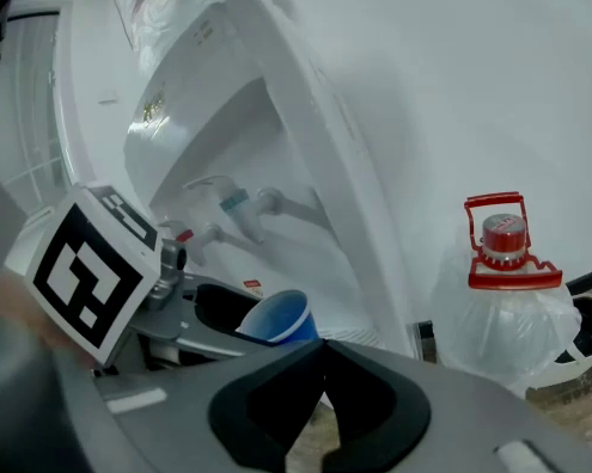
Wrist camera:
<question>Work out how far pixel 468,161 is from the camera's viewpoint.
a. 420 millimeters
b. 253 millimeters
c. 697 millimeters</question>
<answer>b. 253 millimeters</answer>
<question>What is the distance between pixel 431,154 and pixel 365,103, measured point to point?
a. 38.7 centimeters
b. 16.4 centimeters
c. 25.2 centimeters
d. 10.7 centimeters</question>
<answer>b. 16.4 centimeters</answer>
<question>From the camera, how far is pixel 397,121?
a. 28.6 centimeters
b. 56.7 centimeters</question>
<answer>a. 28.6 centimeters</answer>
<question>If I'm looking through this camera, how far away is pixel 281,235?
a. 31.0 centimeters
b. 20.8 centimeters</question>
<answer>b. 20.8 centimeters</answer>
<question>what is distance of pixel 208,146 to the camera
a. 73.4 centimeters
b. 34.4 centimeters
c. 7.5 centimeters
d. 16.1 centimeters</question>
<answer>d. 16.1 centimeters</answer>
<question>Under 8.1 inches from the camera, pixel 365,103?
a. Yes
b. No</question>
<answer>b. No</answer>
